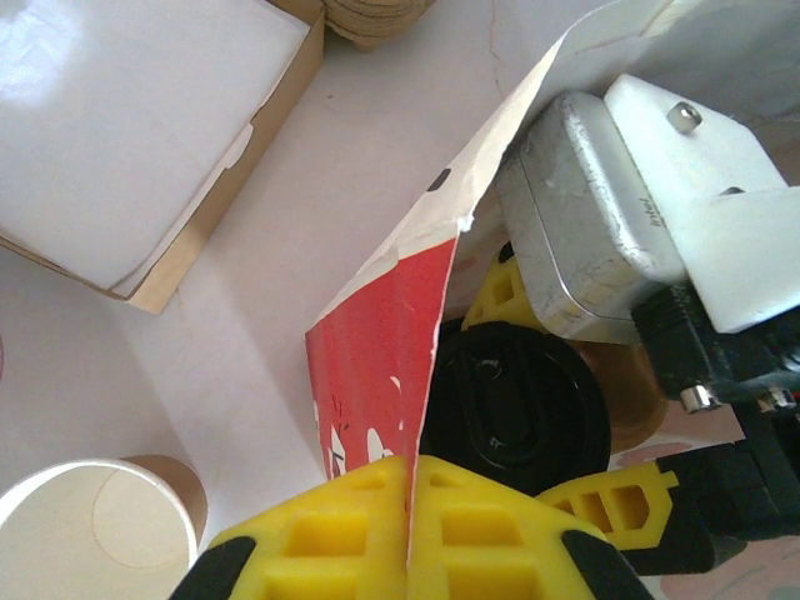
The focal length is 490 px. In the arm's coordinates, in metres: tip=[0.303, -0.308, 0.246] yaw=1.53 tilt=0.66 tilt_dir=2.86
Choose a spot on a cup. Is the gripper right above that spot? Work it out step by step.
Cup: at (88, 525)
Spot straight below the gripper: (345, 420)
Error right in the picture ≈ -0.145 m
Error up in the picture ≈ -0.055 m
Picture right, in the arm's axes = (cos(yaw), sin(yaw)) = (cos(1.53), sin(1.53)) = (0.041, 0.999)
Picture up, in the arm's axes = (-sin(yaw), cos(yaw)) = (-0.999, 0.041)
Move = error right * picture right + error up * picture up = -0.145 * (0.041, 0.999) + (-0.055) * (-0.999, 0.041) = (0.049, -0.147) m
Target = tip + move = (0.303, -0.308) + (0.049, -0.147) = (0.352, -0.455) m
Length of the move = sqrt(0.049^2 + (-0.147)^2) = 0.155 m
Lined up (within 0.02 m)? 0.155 >= 0.02, so no
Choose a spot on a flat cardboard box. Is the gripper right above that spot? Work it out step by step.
Flat cardboard box: at (125, 125)
Spot straight below the gripper: (345, 420)
Error right in the picture ≈ -0.134 m
Error up in the picture ≈ 0.175 m
Picture right, in the arm's axes = (cos(yaw), sin(yaw)) = (cos(1.53), sin(1.53)) = (0.041, 0.999)
Picture up, in the arm's axes = (-sin(yaw), cos(yaw)) = (-0.999, 0.041)
Move = error right * picture right + error up * picture up = -0.134 * (0.041, 0.999) + 0.175 * (-0.999, 0.041) = (-0.180, -0.127) m
Target = tip + move = (0.303, -0.308) + (-0.180, -0.127) = (0.123, -0.435) m
Length of the move = sqrt((-0.180)^2 + (-0.127)^2) = 0.220 m
Lined up (within 0.02 m)? 0.220 >= 0.02, so no
